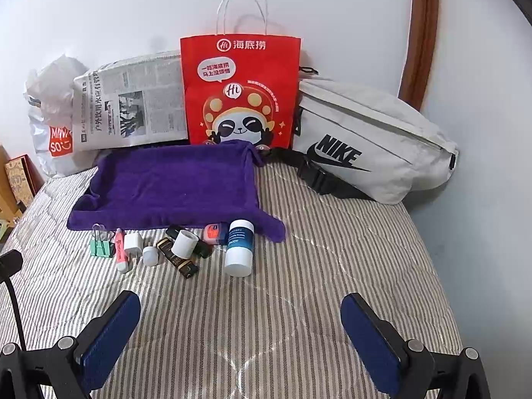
**Would a sticker reading 'bigger of the pair' be misplaced if it went on the newspaper-wrapped box seen at (130, 102) rather than the white bottle seen at (239, 256)?**
no

**Is this statement false or true: the newspaper-wrapped box seen at (130, 102) is smaller than the white bottle seen at (239, 256) in real life?**
false

